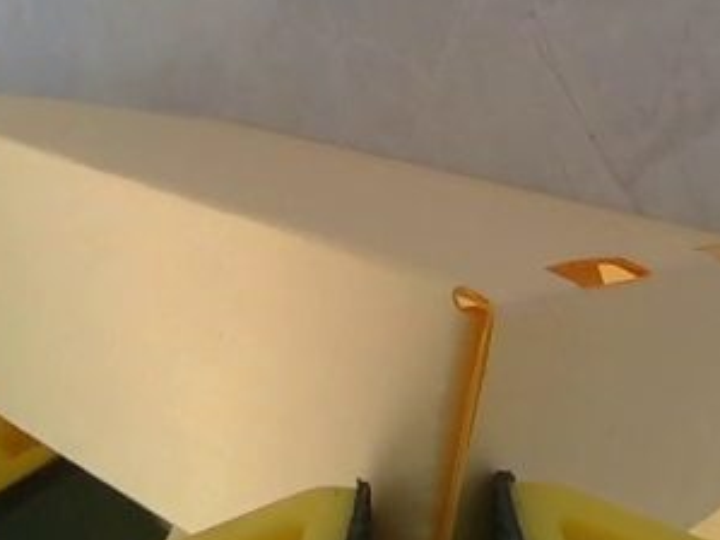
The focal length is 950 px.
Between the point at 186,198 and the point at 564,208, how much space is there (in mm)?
79

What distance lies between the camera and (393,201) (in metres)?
0.145

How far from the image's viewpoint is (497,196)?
17.2cm

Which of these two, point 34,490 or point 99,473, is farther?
point 34,490

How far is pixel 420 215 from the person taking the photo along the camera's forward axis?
13.5 cm

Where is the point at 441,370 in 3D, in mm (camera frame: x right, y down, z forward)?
(8, 9, 92)

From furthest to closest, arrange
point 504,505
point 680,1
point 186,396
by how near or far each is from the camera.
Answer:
point 680,1, point 186,396, point 504,505

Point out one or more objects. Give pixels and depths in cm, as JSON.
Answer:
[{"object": "raised wall", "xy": [191, 295], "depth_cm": 11.5}]

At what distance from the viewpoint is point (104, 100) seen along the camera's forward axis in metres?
0.285

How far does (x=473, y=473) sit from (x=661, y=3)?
117mm

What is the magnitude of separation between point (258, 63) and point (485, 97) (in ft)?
0.232

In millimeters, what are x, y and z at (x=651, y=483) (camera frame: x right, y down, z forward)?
(39, 28, 127)

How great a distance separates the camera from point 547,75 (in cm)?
19.0

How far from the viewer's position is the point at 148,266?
0.394 feet

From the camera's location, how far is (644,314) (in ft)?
0.378

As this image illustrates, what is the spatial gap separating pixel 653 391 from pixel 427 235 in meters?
0.036

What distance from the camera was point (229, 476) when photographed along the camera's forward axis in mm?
112

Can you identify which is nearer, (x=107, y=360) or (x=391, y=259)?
(x=391, y=259)
